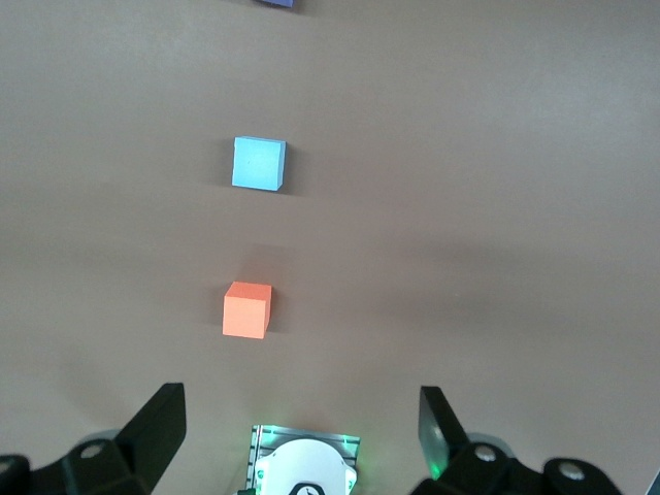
Tell me how far into the scene the spot at (x=123, y=145) sits, measured from the camera. Approx. 56.2 cm
100 cm: is the spot at (x=340, y=249) farther than that from the camera? No
The spot at (x=396, y=456) and the spot at (x=400, y=308): distance? Approx. 30.1 cm
Let me know whether the spot at (x=233, y=160) is farther from the camera than 30 cm. Yes
Let me know the depth of the spot at (x=396, y=456). Approx. 73.2 cm
